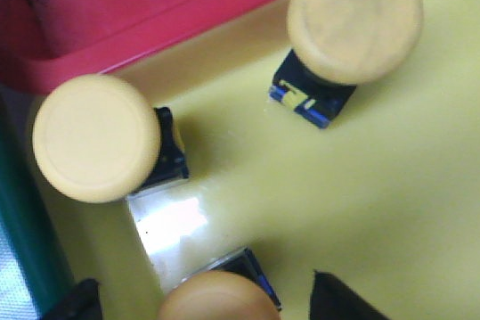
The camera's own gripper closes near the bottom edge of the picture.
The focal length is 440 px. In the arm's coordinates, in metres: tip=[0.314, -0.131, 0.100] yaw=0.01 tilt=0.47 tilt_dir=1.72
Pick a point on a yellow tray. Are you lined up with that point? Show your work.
Yellow tray: at (376, 200)
Where the gripper would land: (216, 306)
Offset right in the image ≈ 0.067 m
Offset up in the image ≈ 0.034 m
Image right, in the arm's axes = (cos(yaw), sin(yaw)) = (cos(0.01), sin(0.01)) = (1.000, 0.010)
Image up, in the arm's axes = (-sin(yaw), cos(yaw)) = (-0.010, 1.000)
Move = offset right × image right + offset up × image up = 0.067 × (1.000, 0.010) + 0.034 × (-0.010, 1.000) = (0.067, 0.035) m
New position = tip + move = (0.314, -0.131) + (0.067, 0.035) = (0.381, -0.096) m
Length of the move = √(0.067² + 0.035²) = 0.076 m
Lined up (within 0.02 m)? 0.076 ≥ 0.02, so no
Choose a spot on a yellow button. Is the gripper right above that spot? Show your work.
Yellow button: at (96, 134)
Where the gripper would land: (216, 306)
Offset right in the image ≈ -0.034 m
Offset up in the image ≈ 0.050 m
Image right, in the arm's axes = (cos(yaw), sin(yaw)) = (cos(0.01), sin(0.01)) = (1.000, 0.010)
Image up, in the arm's axes = (-sin(yaw), cos(yaw)) = (-0.010, 1.000)
Move = offset right × image right + offset up × image up = -0.034 × (1.000, 0.010) + 0.050 × (-0.010, 1.000) = (-0.035, 0.050) m
New position = tip + move = (0.314, -0.131) + (-0.035, 0.050) = (0.279, -0.081) m
Length of the move = √((-0.035)² + 0.050²) = 0.061 m
Lined up (within 0.02 m)? 0.061 ≥ 0.02, so no
